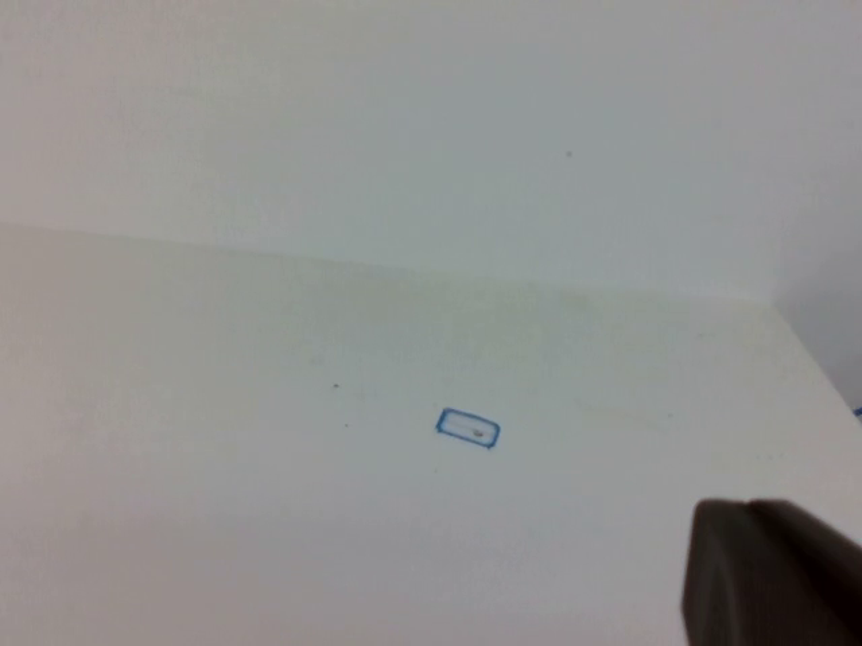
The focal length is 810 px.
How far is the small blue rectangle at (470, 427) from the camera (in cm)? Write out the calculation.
Physical size ≈ 3.8 cm
Edge pixels: (439, 418), (498, 436)
Size in pixels = sqrt((498 - 439)^2 + (436 - 418)^2) = 62 px
Distance = focal length * physical size / size in pixels = 810 * 3.8 / 62 = 49.6 cm
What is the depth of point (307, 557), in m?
0.41
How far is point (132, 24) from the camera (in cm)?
52.3
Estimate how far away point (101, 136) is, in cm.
55.9
